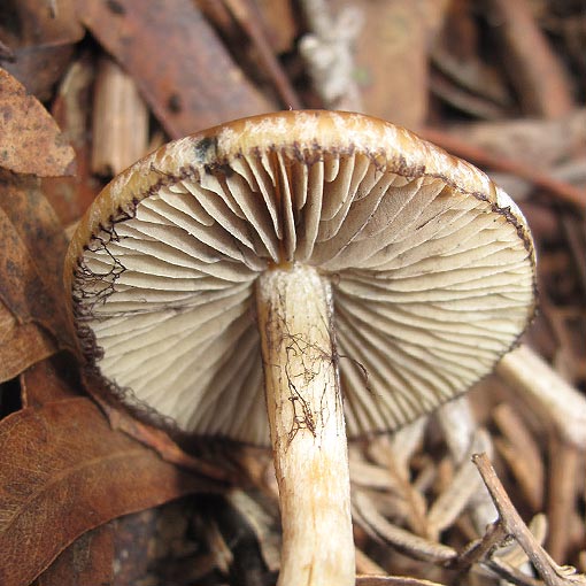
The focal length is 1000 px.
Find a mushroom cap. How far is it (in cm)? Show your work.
Pixel: (324, 218)
Edges: (66, 280), (531, 256)
Span in the image = √((531 − 66)² + (280 − 256)²) = 466 px
Actual span ≈ 4.0 cm
Depth = focal length × actual span ÷ span in the image = 1000 × 4.0 ÷ 466 = 8.6 cm
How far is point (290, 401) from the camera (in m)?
0.09
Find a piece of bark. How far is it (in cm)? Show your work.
Pixel: (117, 121)
Edges: (114, 61), (117, 174)
Span in the image = √((117 − 114)² + (174 − 61)²) = 113 px
Actual span ≈ 1.2 cm
Depth = focal length × actual span ÷ span in the image = 1000 × 1.2 ÷ 113 = 10.6 cm
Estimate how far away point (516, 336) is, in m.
0.10
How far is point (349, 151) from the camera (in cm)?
7.4
